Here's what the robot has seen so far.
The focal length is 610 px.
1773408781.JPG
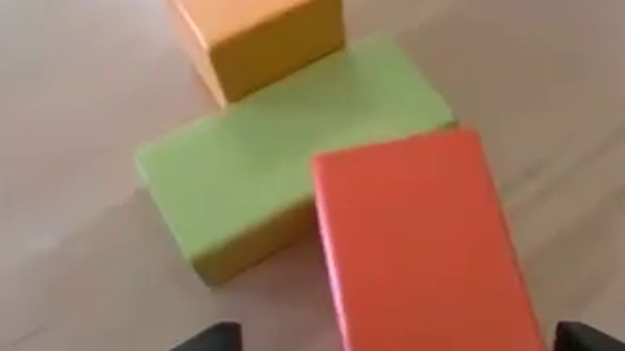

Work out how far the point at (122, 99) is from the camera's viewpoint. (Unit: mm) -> 160
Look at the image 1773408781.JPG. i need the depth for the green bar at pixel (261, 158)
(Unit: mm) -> 129
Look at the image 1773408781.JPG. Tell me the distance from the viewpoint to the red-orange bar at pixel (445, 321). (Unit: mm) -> 92
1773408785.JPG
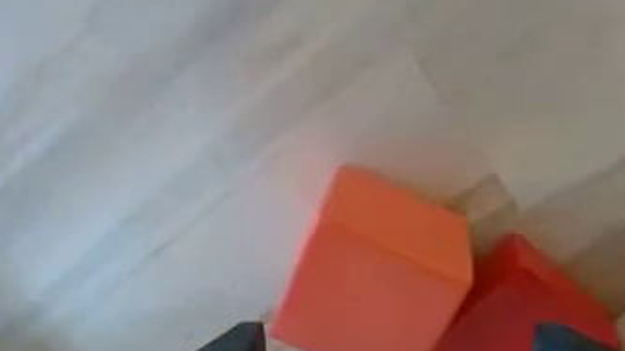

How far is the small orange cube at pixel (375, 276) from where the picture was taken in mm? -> 113
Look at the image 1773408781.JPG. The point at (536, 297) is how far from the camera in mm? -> 123
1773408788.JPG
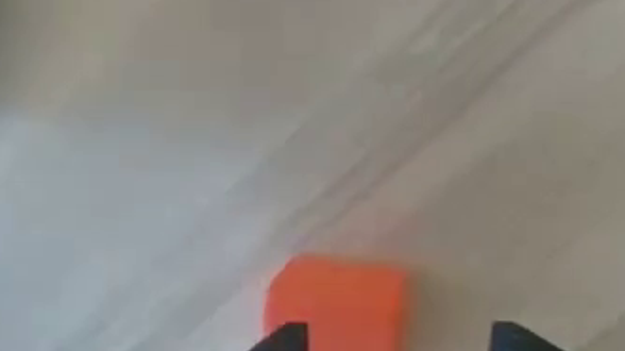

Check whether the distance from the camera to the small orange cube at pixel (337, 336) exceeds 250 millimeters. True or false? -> false
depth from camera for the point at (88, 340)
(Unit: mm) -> 186
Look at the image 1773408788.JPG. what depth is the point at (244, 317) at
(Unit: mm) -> 174
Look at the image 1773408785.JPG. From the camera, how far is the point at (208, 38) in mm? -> 134
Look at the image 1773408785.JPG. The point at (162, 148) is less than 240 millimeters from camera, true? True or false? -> true
